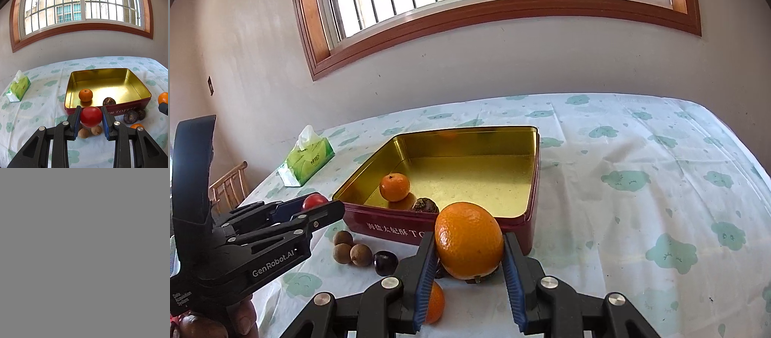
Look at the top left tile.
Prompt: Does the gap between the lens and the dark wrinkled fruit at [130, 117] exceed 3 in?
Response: yes

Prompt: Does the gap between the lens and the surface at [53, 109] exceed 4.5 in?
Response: yes

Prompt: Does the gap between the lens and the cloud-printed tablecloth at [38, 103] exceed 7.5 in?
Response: yes

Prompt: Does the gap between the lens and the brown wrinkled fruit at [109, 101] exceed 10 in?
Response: no

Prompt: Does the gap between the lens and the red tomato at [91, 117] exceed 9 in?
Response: no

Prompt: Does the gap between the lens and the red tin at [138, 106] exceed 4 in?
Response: yes

